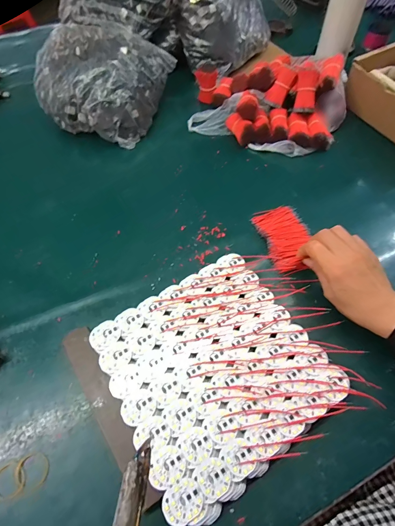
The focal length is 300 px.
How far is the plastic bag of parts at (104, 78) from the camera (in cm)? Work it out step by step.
Opposite edges: (36, 55), (158, 106)
Real size ~ 26.1 cm
Size in pixels = sqrt((158 - 36)**2 + (106 - 55)**2) = 132 px
Depth = focal length * real size / size in pixels = 300 * 26.1 / 132 = 59.3 cm
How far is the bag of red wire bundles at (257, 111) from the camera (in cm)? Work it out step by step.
Opposite edges: (191, 115), (344, 118)
Real size ~ 29.9 cm
Size in pixels = sqrt((344 - 191)**2 + (118 - 115)**2) = 153 px
Depth = focal length * real size / size in pixels = 300 * 29.9 / 153 = 58.6 cm
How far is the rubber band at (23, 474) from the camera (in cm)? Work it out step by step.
Opposite edges: (34, 452), (34, 489)
Real size ~ 3.7 cm
Size in pixels = 489 - 452 = 37 px
Depth = focal length * real size / size in pixels = 300 * 3.7 / 37 = 30.0 cm
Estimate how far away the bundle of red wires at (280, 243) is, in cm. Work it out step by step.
Opposite edges: (271, 209), (301, 270)
Real size ~ 10.1 cm
Size in pixels = sqrt((301 - 271)**2 + (270 - 209)**2) = 68 px
Depth = focal length * real size / size in pixels = 300 * 10.1 / 68 = 44.6 cm
